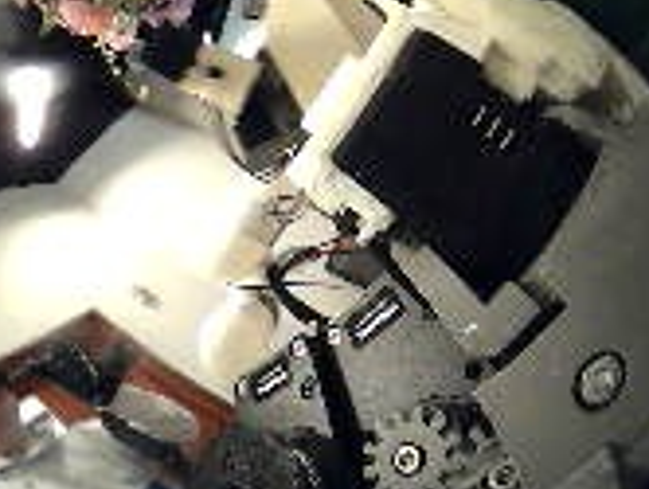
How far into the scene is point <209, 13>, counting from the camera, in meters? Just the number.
3.189
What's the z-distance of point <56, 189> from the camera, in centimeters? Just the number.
190.8
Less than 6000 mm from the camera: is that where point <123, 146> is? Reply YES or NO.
YES
